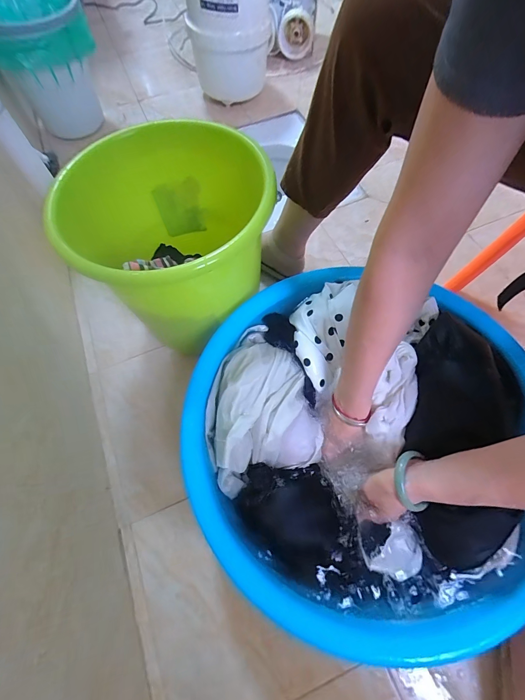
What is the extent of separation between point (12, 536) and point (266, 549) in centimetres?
27.5

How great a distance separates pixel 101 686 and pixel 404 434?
471 mm

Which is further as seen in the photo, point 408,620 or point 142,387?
point 142,387

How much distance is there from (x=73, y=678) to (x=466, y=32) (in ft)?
2.11

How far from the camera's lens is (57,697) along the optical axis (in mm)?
312

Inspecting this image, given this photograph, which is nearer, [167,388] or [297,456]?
[297,456]

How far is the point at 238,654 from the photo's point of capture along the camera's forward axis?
0.46 meters

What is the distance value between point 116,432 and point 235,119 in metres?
0.99

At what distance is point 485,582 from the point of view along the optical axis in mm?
361

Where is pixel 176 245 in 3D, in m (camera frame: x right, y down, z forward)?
(-0.185, -0.225, 0.692)

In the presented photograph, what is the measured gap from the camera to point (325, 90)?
396 mm

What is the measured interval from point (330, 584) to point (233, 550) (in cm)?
12.0

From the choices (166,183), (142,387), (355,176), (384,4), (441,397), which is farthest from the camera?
(142,387)

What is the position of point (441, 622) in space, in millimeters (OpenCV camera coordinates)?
(193, 293, 346)

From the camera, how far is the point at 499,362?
1.423ft

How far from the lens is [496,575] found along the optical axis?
362 millimetres

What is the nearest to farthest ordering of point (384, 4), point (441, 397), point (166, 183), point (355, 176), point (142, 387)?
point (384, 4), point (441, 397), point (355, 176), point (166, 183), point (142, 387)

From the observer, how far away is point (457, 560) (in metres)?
0.37

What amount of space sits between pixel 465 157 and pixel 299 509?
39.5cm

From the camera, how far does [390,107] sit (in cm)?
40.0

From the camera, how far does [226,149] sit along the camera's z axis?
0.56 metres

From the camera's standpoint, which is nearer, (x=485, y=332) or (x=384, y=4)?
(x=384, y=4)

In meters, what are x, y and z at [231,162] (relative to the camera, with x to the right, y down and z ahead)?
(-0.057, -0.341, 0.584)
